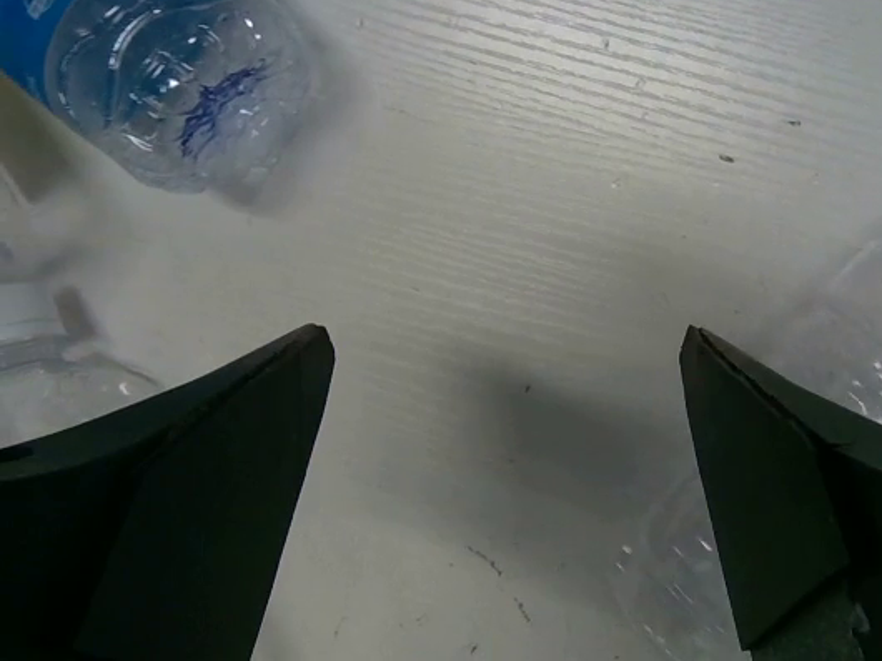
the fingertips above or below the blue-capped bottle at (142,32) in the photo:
below
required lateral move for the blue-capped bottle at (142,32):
left
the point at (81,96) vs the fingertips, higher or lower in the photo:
higher
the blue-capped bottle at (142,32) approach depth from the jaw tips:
80mm
